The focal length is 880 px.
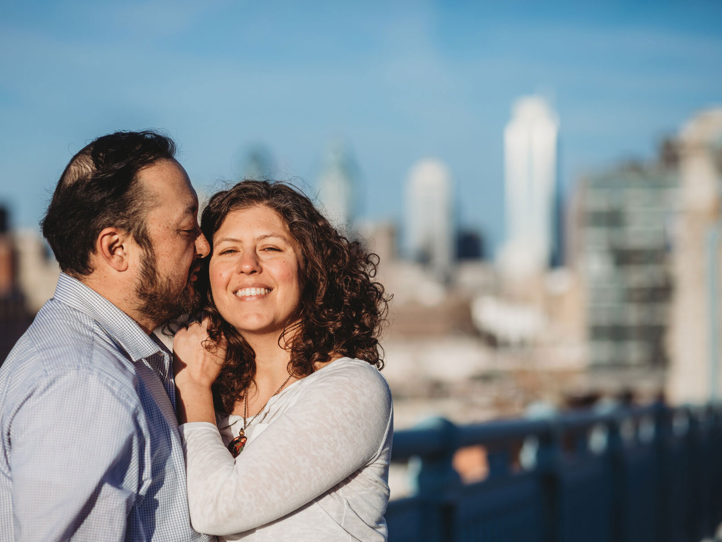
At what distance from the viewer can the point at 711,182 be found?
22194 millimetres

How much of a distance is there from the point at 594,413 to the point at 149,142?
4958mm

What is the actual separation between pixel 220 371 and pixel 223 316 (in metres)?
0.19

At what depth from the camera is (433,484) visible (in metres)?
3.95

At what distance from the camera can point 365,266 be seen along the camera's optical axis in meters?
3.21

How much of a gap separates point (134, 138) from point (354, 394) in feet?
3.09

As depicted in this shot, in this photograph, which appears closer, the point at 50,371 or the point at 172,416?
the point at 50,371

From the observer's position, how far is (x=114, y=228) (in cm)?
229

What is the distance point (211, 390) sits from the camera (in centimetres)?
279

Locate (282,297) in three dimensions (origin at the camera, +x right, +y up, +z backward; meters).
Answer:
(-0.26, -0.09, -2.87)

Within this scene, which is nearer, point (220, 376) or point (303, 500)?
point (303, 500)

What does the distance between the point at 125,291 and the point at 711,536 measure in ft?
30.8

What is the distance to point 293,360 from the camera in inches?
112

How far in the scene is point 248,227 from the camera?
113 inches

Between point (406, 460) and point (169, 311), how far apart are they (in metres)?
1.62

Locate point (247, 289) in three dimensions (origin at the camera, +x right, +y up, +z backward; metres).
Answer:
(-0.36, -0.06, -2.82)

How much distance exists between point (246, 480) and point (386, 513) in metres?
1.40

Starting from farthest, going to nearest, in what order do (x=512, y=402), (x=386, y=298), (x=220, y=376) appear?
(x=512, y=402)
(x=386, y=298)
(x=220, y=376)

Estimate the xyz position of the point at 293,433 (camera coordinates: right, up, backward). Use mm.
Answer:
(-186, -448, -2424)

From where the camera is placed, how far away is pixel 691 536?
9.26m

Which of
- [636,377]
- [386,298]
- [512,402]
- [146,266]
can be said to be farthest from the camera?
[636,377]

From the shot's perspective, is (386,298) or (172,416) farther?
(386,298)

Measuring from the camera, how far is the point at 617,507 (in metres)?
6.92
